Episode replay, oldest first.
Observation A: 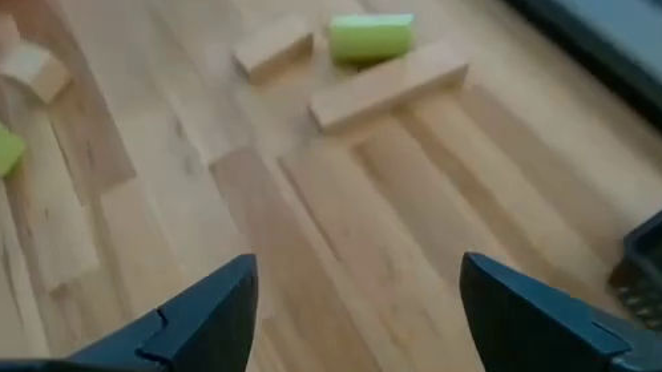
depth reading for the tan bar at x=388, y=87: 311 mm
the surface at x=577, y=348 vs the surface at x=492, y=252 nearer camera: The surface at x=577, y=348
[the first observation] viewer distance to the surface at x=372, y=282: 261 mm
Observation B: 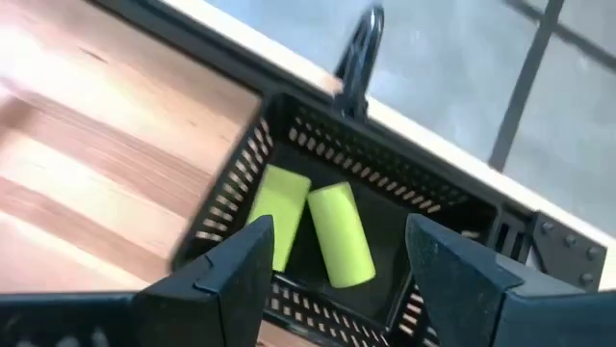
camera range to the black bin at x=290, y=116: 184 mm
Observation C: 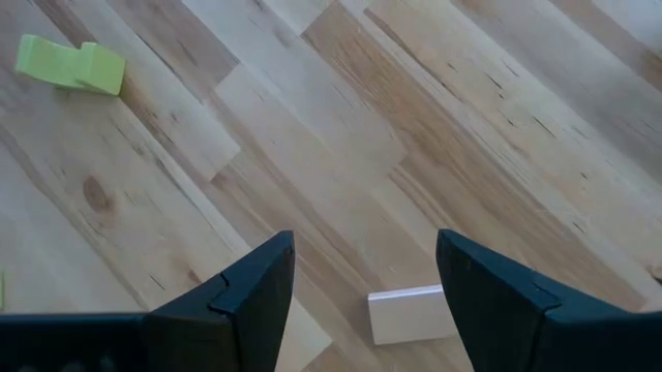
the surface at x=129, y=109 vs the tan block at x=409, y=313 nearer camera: The tan block at x=409, y=313
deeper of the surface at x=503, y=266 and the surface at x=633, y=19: The surface at x=633, y=19
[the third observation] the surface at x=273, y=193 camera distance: 242 mm
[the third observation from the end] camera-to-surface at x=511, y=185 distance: 288 mm
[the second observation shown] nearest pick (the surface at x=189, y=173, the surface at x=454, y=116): The surface at x=189, y=173
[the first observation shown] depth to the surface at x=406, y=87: 311 mm
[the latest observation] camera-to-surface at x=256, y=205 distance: 243 mm
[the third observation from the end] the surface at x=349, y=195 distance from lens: 289 mm
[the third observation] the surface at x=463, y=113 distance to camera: 230 mm
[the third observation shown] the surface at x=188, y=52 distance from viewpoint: 257 mm
